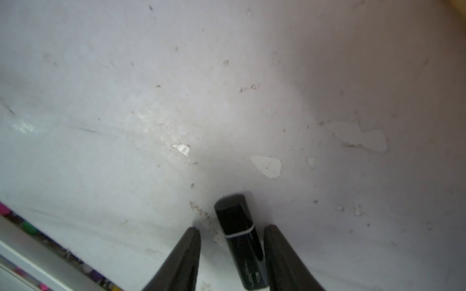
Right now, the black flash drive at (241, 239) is 1.1 cm from the gripper tips.
